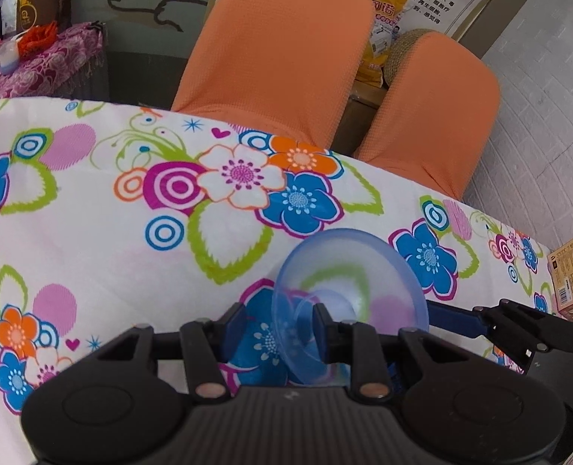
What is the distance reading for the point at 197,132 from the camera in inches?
8.89

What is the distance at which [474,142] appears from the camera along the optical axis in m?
0.646

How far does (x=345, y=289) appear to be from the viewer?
0.547 feet

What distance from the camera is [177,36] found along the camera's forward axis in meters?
0.905

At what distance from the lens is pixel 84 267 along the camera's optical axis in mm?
141

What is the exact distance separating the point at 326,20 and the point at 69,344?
0.649 metres

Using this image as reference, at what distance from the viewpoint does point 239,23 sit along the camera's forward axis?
468 millimetres

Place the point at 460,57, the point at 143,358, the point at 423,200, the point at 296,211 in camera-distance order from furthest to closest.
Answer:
the point at 460,57, the point at 423,200, the point at 296,211, the point at 143,358

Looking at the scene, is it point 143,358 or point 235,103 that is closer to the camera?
point 143,358

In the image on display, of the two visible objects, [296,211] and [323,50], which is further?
[323,50]

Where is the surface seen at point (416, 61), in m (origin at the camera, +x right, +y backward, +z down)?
(0.307, -0.523, -0.416)

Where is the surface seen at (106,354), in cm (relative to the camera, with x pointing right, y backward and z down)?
(-5.8, -6.9, 3.8)

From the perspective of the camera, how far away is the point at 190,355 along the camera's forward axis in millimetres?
75

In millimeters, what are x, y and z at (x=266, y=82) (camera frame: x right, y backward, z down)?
(-47, -566, -339)

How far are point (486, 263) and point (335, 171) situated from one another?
0.215 meters

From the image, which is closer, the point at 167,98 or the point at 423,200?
the point at 423,200

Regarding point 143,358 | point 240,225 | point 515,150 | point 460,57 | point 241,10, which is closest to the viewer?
point 143,358

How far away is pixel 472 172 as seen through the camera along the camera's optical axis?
2.299 feet

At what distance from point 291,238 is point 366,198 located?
92 mm

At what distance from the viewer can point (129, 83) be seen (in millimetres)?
1058

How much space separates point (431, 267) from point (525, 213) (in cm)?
68.5

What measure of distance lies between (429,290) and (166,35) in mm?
1295

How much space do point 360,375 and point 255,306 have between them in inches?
4.31
